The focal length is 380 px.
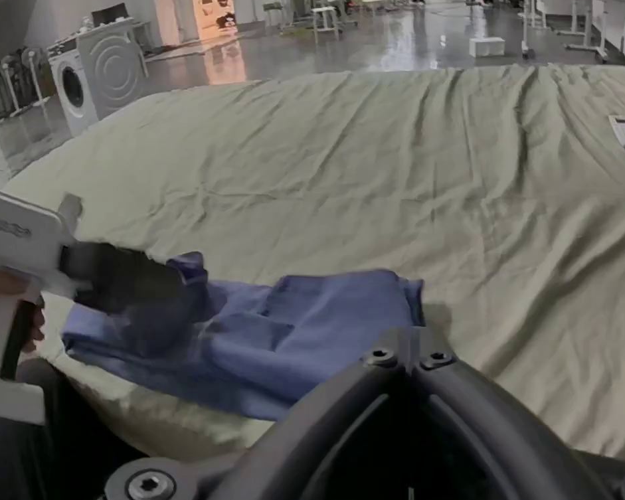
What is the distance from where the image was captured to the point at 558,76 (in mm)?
822

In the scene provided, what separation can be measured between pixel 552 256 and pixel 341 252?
0.254m

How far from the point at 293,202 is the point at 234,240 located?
11.2cm

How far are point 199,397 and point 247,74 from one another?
4.105 metres

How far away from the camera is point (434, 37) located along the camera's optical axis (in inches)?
152.30

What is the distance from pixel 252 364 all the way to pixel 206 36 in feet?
26.718

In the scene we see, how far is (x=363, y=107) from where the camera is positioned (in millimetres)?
850

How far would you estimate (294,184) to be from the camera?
620 millimetres

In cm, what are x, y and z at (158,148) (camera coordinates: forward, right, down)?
(89.2, -39.7, -23.2)

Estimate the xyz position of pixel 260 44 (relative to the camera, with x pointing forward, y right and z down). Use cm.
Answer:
(525.9, -95.3, -309.2)

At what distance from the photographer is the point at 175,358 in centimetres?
35.1

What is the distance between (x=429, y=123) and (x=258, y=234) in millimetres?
432

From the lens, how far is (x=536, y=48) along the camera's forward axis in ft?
9.473

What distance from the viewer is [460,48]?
3.294 meters

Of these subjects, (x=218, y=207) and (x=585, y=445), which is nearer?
(x=585, y=445)

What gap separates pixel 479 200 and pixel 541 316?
0.216 meters

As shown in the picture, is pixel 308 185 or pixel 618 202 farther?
pixel 308 185

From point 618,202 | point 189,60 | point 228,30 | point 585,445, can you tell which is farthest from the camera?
point 228,30

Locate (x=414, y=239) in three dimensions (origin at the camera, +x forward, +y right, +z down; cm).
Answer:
(45.9, 12.6, -1.2)

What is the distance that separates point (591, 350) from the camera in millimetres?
276

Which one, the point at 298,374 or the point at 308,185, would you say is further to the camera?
the point at 308,185

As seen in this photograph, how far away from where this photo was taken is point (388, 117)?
30.32 inches

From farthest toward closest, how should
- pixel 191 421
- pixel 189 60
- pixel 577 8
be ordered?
pixel 189 60
pixel 577 8
pixel 191 421
